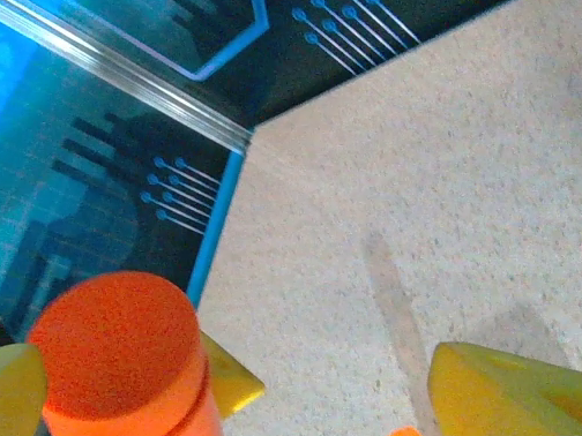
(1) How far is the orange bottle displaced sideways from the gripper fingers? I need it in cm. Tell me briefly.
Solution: It comes to 2.6 centimeters left.
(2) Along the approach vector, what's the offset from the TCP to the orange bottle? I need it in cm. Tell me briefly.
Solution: 1.1 centimeters in the pointing direction.
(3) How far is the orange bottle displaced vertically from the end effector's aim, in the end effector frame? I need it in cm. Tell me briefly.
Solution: 2.5 centimeters down relative to the gripper axis.
